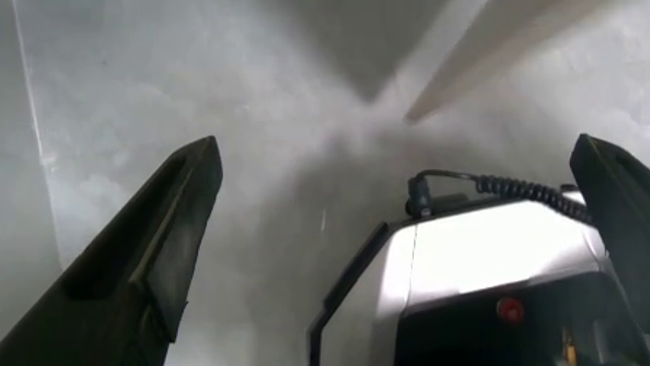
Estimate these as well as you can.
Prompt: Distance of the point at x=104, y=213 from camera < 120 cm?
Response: Yes.

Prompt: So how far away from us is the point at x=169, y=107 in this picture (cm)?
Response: Estimated at 73.8 cm.

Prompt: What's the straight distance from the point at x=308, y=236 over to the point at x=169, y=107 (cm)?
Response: Estimated: 28.9 cm.

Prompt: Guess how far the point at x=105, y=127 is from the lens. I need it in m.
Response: Looks like 0.736 m.

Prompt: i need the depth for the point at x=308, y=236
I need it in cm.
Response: Maybe 75.6 cm.

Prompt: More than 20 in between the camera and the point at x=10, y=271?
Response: Yes.

